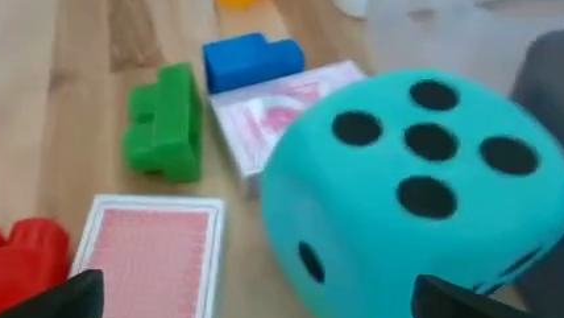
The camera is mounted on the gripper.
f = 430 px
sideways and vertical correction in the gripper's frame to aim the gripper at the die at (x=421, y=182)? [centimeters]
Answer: To center the die at (x=421, y=182) on the tool axis, the gripper moves 4.8 cm to the right and 2.1 cm up.
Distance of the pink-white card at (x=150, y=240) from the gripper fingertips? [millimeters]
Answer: Close to 96 mm.
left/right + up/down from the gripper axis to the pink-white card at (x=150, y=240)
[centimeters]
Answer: Shift 4.2 cm to the left and 2.3 cm down.
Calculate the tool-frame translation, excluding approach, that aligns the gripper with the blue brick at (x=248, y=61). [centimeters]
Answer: The sideways and vertical offset from the gripper's axis to the blue brick at (x=248, y=61) is 0.5 cm to the right and 5.2 cm up.
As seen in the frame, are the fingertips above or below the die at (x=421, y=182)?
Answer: The fingertips appear below the die at (x=421, y=182) in the frame.
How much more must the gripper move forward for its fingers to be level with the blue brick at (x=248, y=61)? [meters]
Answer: About 0.167 m, forward only.
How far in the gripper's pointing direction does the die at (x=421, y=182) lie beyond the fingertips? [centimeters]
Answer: Roughly 2.6 cm.
